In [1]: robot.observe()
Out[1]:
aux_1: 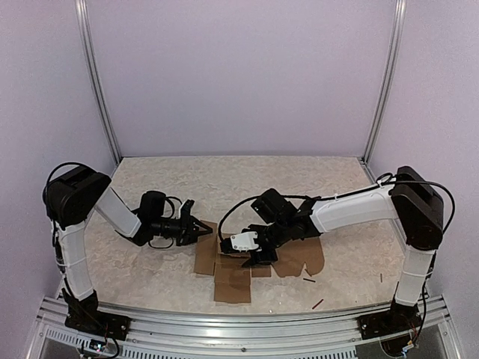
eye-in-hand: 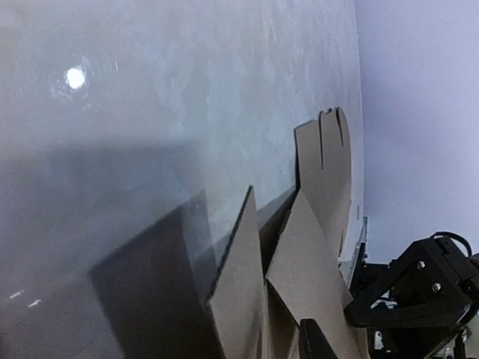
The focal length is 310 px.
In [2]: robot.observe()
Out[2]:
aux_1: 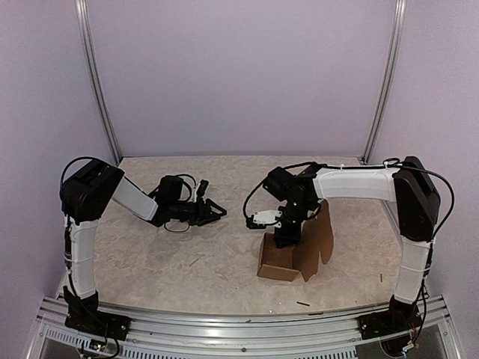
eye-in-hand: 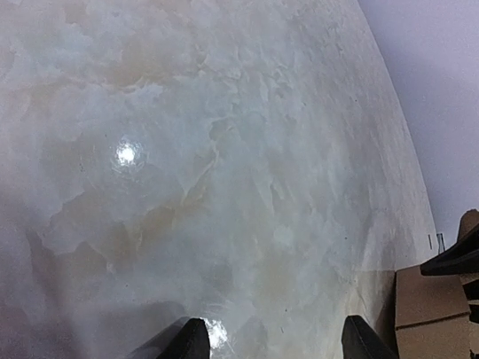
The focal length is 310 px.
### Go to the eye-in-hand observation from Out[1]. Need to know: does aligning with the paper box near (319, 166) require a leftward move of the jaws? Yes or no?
No.

